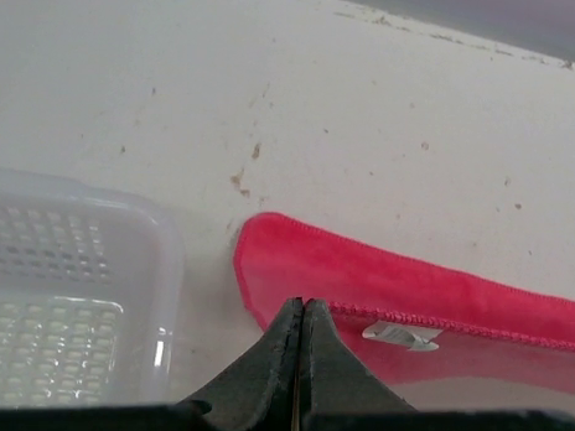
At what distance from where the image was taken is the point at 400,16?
1.708 ft

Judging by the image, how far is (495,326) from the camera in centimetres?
37.5

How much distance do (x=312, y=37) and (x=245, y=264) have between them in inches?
9.73

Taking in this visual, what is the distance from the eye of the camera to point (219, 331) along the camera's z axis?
357mm

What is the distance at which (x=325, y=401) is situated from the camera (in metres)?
0.074

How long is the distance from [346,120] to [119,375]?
0.284 metres

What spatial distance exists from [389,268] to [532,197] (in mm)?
180

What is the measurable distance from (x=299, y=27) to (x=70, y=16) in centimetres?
20.6

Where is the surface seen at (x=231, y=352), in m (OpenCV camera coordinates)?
(-0.040, 0.099, 0.352)

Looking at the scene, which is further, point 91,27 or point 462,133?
point 462,133

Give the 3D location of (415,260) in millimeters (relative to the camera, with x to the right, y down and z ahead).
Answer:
(109, 39, 403)

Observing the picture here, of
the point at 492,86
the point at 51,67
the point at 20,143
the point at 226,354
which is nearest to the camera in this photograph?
the point at 226,354

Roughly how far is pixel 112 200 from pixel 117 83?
0.188 meters

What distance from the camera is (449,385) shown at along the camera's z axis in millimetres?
370

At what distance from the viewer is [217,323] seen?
359 mm

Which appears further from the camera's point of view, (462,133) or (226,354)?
(462,133)

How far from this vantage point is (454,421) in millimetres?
32

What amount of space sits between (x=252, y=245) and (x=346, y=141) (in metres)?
0.137

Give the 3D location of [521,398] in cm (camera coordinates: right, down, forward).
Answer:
(19.3, 15.1, 37.7)

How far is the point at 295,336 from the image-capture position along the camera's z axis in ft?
0.367

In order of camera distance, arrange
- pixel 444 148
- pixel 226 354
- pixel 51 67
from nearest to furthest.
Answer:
pixel 226 354 → pixel 51 67 → pixel 444 148

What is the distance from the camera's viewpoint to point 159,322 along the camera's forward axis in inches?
10.32

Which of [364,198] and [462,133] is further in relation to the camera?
[462,133]
